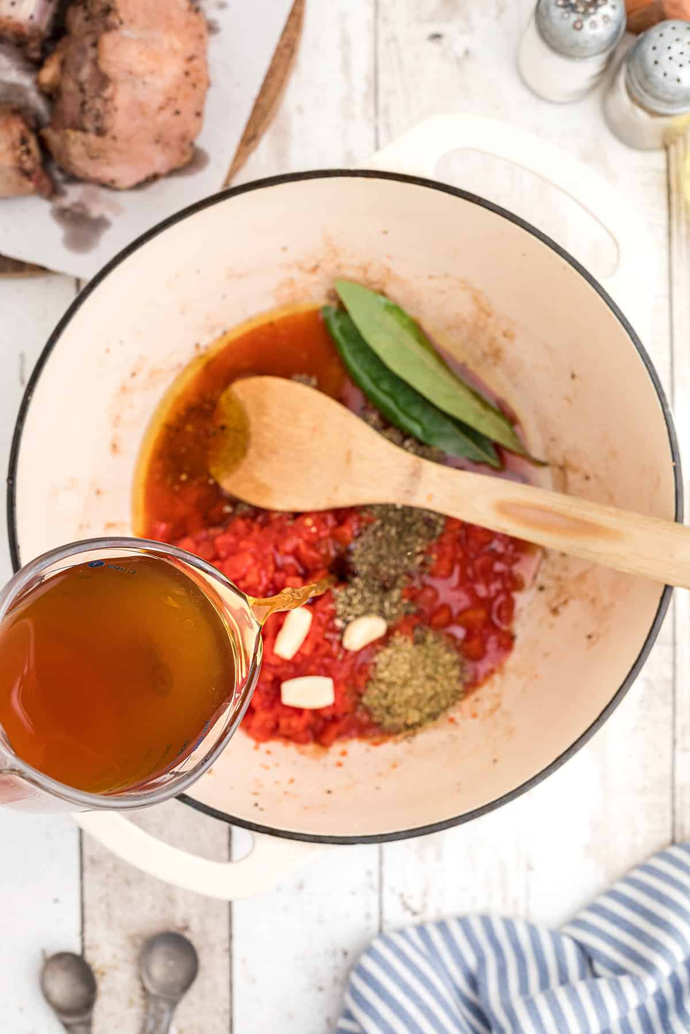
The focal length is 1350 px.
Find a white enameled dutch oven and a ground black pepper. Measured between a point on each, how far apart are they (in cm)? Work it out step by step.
White enameled dutch oven: pixel (499, 338), depth: about 59.0 cm
Ground black pepper: pixel (386, 562), depth: about 58.6 cm
Difference across the image: about 11.0 cm
Depth difference = 59.0 - 58.6 = 0.4 cm
Straight-line distance = sqrt(difference across the image^2 + depth difference^2) = sqrt(11.0^2 + 0.4^2) = 11.0 cm
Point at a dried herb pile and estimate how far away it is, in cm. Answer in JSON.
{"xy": [414, 681], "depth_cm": 58.4}
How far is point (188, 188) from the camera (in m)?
0.577
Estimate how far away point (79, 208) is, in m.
0.575
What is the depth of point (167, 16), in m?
0.553
